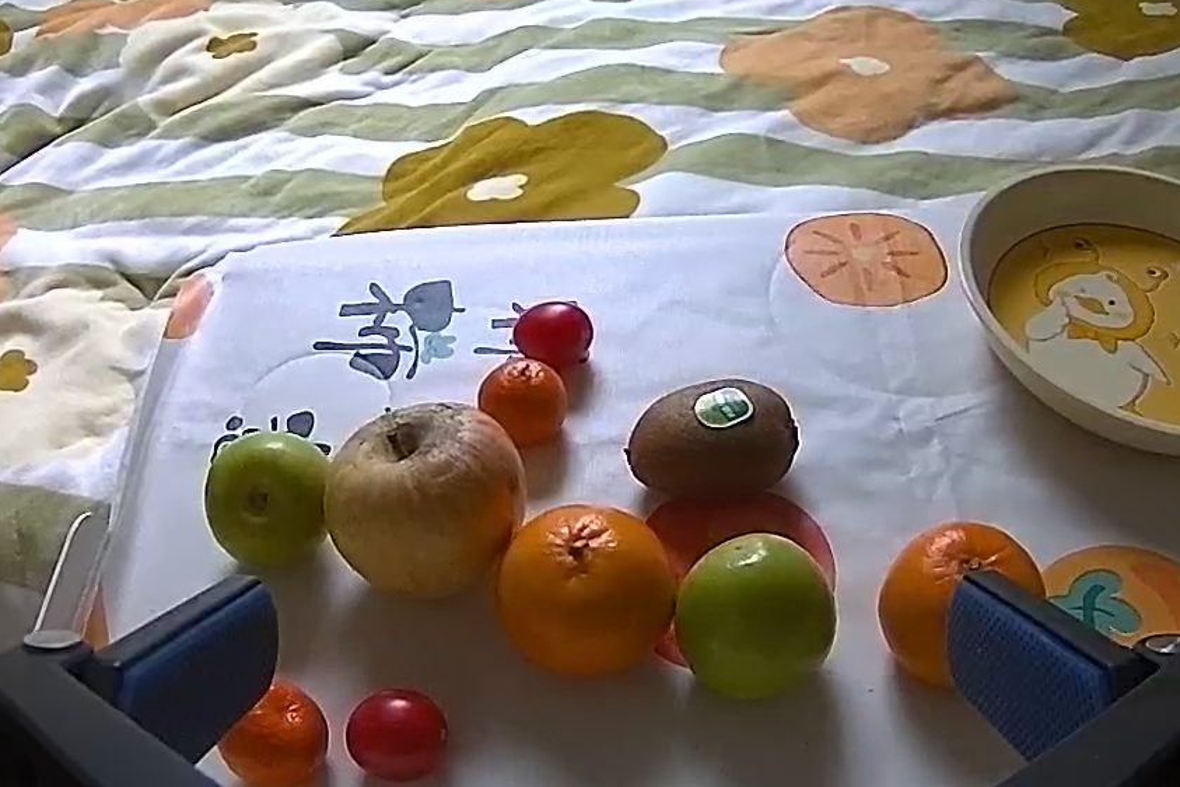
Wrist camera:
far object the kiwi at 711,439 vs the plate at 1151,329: The plate.
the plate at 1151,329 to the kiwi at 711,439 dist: 23.6cm.
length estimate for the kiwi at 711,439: 6.5cm.
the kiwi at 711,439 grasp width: 4.6cm.
